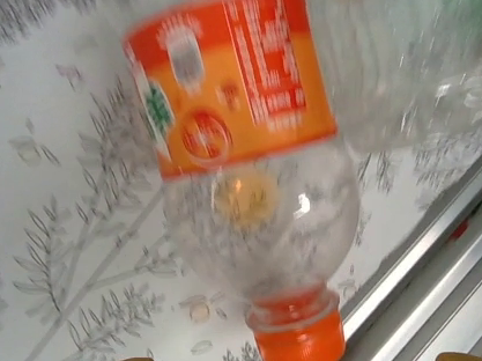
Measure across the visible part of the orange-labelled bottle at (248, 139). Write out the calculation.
True size ≈ 5.2 cm
Edges: (159, 166), (332, 114)
Size in the image = √((332 - 159)² + (166 - 114)²) = 181 px
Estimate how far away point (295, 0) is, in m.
0.123
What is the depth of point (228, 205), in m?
0.124
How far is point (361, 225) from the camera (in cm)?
19.4
